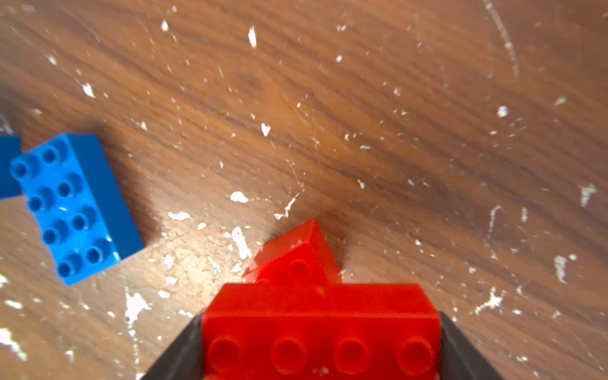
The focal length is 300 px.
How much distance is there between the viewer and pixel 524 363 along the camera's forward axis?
160mm

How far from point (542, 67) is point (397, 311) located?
139mm

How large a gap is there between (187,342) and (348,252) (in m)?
0.101

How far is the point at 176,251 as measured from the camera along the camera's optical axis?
0.169 metres

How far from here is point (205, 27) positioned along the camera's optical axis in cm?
15.1

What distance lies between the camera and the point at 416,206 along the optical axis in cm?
15.4

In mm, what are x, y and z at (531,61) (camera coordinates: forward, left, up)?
(140, -111, 59)

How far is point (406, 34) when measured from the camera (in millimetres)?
143

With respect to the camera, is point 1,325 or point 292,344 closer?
point 292,344

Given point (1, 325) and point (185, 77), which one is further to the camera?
point (1, 325)

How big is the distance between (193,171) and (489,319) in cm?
17.0

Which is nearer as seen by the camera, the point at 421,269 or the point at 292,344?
the point at 292,344

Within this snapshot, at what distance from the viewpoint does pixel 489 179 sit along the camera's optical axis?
0.149 m

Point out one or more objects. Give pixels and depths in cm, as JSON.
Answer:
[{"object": "red oblong brick", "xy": [319, 356], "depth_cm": 7.9}]

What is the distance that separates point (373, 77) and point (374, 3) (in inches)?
1.35

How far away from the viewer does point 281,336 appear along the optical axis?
79 mm

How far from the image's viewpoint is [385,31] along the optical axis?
5.68 inches

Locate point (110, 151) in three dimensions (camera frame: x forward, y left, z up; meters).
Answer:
(0.164, 0.105, 0.020)
